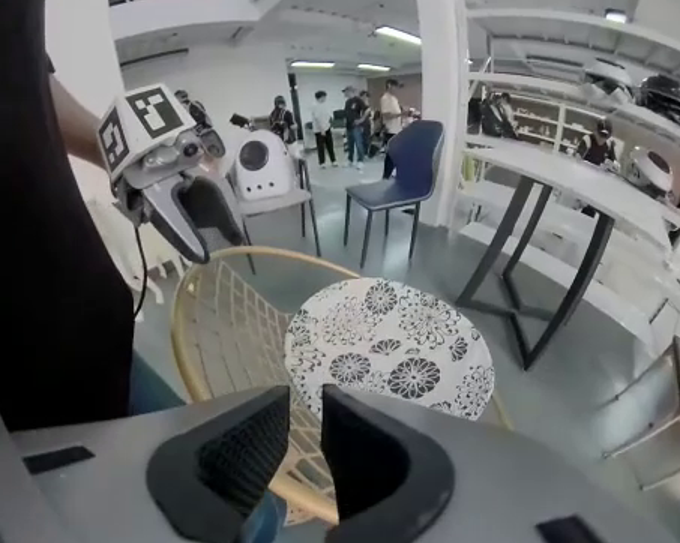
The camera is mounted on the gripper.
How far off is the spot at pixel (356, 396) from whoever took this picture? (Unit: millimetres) 96 mm
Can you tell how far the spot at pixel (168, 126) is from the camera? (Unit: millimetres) 161 mm
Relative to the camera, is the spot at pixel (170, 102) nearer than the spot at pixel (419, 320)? yes
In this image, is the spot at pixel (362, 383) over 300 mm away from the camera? yes
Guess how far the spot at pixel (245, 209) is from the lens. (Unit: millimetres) 1135 mm
